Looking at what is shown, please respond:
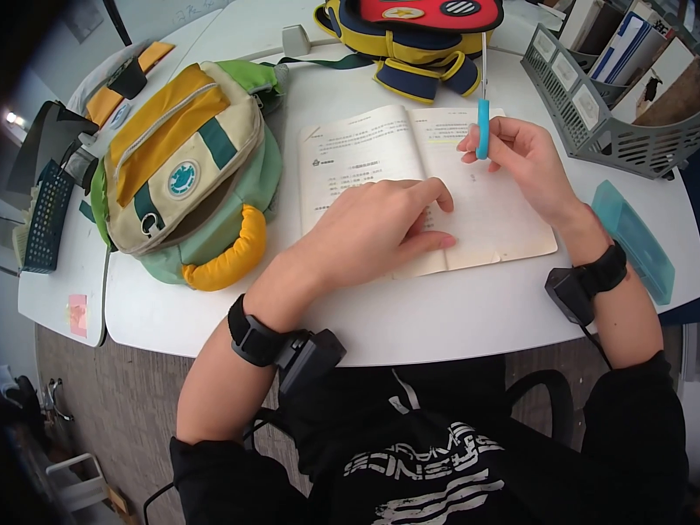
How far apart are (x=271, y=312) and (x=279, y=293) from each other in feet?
0.052

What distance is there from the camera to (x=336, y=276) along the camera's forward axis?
19.7 centimetres

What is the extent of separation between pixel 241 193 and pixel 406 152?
17.7 cm

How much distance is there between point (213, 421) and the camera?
19.8cm

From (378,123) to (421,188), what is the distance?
0.139 metres

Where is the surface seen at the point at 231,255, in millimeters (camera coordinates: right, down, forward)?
(-113, -7, 238)

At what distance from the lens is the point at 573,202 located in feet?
0.576

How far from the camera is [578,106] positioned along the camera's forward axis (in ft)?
0.696

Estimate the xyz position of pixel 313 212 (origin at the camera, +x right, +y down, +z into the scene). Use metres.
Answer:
(-0.039, -0.052, 0.281)

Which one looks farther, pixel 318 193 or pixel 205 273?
pixel 318 193

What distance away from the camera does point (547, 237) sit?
23.2cm

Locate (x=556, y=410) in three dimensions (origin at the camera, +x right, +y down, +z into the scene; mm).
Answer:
(335, 248, 295)

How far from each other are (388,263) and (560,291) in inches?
6.67

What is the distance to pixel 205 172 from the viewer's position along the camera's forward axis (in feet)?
0.781

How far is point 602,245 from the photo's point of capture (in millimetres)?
167

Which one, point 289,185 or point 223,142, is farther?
point 289,185

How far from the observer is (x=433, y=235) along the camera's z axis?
0.232m

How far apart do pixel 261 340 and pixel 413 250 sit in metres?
0.147

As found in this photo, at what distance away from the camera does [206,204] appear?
0.250m

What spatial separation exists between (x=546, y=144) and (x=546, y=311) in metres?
0.168
